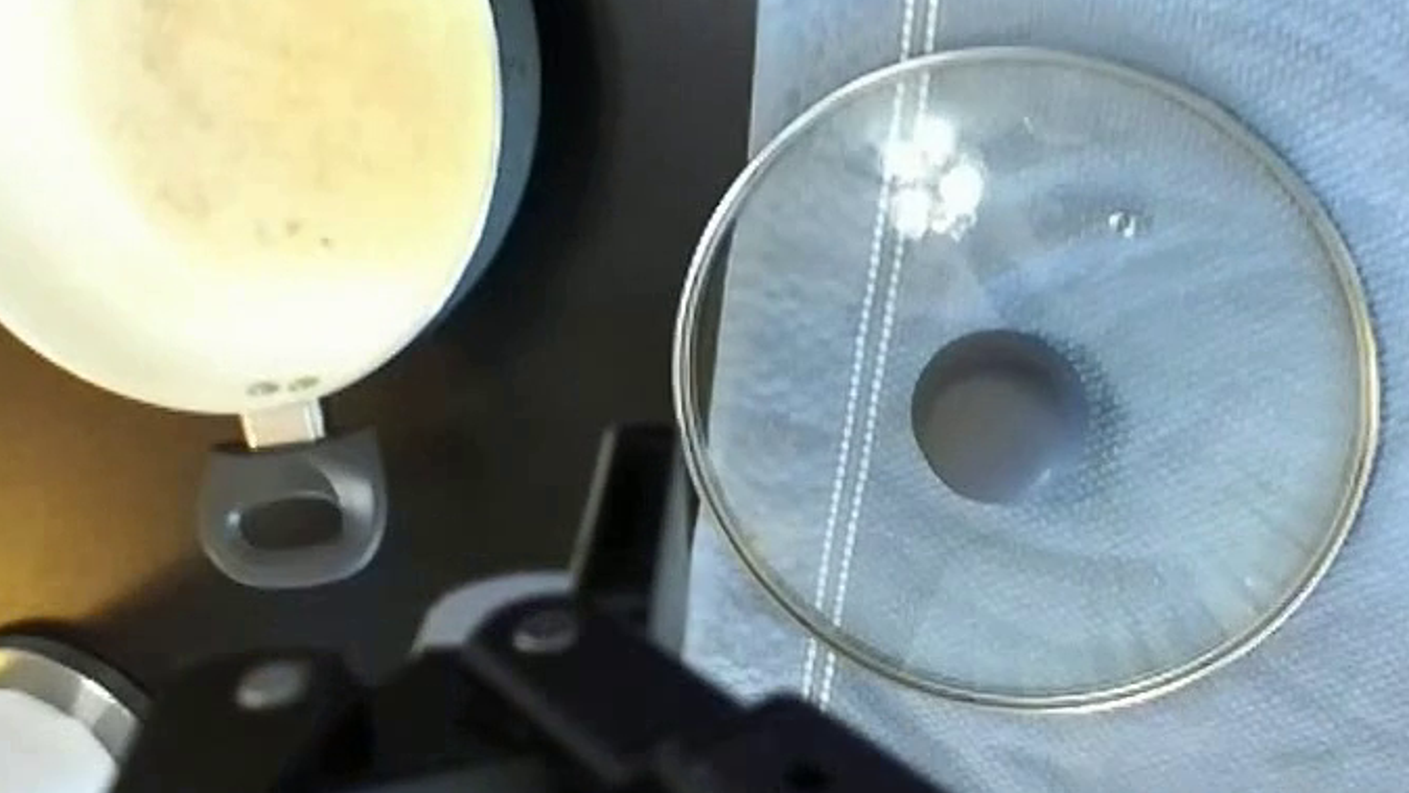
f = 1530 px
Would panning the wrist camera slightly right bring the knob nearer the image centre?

Yes

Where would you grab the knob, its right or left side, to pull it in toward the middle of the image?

Left

